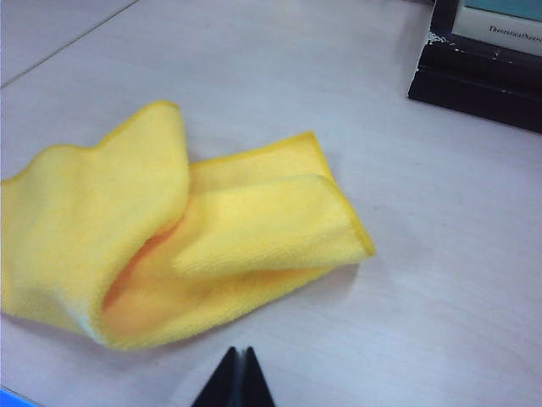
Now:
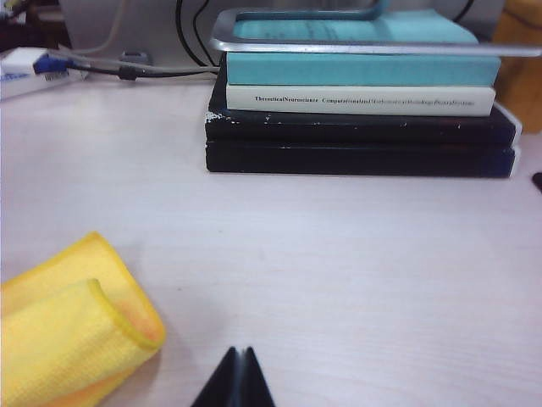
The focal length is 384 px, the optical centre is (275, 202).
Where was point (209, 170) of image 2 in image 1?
[410, 96]
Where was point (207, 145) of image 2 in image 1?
[418, 69]
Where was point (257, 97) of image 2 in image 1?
[491, 27]
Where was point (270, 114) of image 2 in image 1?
[500, 49]
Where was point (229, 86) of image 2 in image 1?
[463, 7]
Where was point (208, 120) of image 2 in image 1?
[430, 42]
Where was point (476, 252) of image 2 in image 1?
out of view
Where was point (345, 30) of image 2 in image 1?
out of view
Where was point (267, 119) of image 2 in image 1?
[496, 54]
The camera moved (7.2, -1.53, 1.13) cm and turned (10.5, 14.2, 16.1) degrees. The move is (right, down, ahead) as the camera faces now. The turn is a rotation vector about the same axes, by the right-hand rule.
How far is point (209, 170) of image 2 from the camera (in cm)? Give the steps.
Same point in image 1: (410, 96)
Lens distortion: small
Without the rotation = (410, 96) rotated by (-10.5, -14.2, -16.1) degrees = (286, 154)
Parallax in x = 286 - 209 = 77 px
Pixels from centre = 286 - 275 = 11 px
Depth = (focal length * move right - pixels from centre * move ahead) / parallax = (384 * 7.2 - 11 * 1.13) / 77 = (2764.8 - 12.43) / 77 = 2752.37 / 77 = 35.7 cm
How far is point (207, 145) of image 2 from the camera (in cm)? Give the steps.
Same point in image 1: (418, 69)
Lens distortion: small
Without the rotation = (418, 69) rotated by (-10.5, -14.2, -16.1) degrees = (285, 129)
Parallax in x = 285 - 207 = 78 px
Pixels from centre = 285 - 275 = 10 px
Depth = (focal length * move right - pixels from centre * move ahead) / parallax = (384 * 7.2 - 10 * 1.13) / 78 = (2764.8 - 11.3) / 78 = 2753.5 / 78 = 35.3 cm
